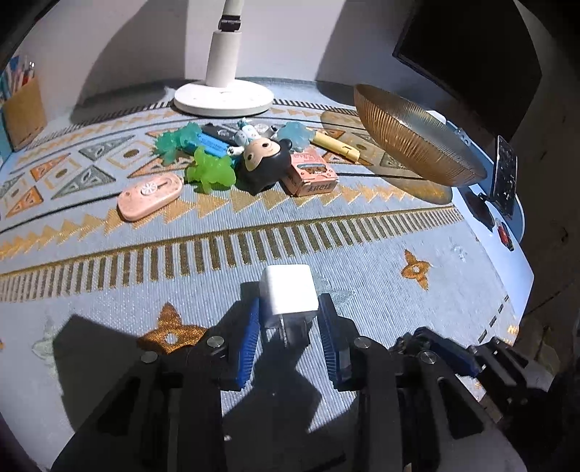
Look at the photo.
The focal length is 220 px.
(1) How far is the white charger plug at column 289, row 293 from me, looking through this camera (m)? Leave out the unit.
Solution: 0.109
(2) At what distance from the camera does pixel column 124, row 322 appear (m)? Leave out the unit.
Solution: 0.101
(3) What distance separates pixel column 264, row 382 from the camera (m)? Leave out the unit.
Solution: 0.106
